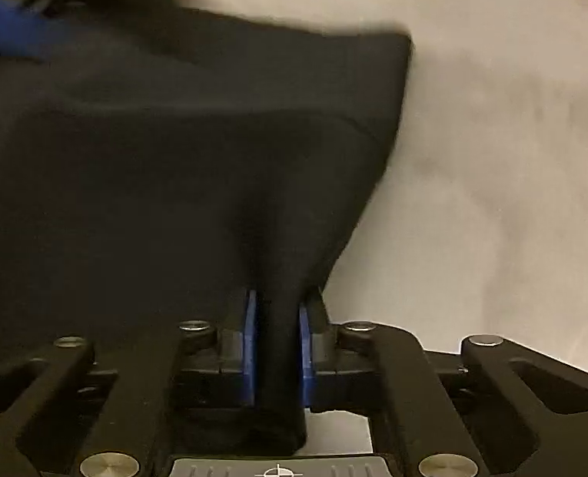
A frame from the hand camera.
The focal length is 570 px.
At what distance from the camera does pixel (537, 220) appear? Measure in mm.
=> 225
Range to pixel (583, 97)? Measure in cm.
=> 28.8
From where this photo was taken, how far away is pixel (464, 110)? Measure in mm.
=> 282
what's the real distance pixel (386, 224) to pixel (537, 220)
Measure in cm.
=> 6.5
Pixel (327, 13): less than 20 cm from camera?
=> No
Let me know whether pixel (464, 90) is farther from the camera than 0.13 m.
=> Yes
